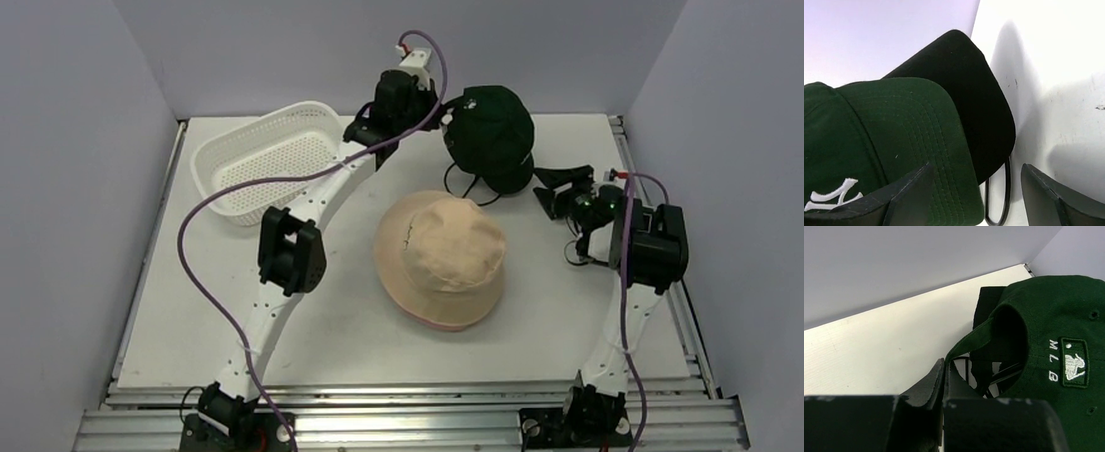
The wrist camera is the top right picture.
Question: Am I, at my fingertips, closer than 5 inches to the black cap seen at <978, 101>?
(A) Yes (B) No
Answer: A

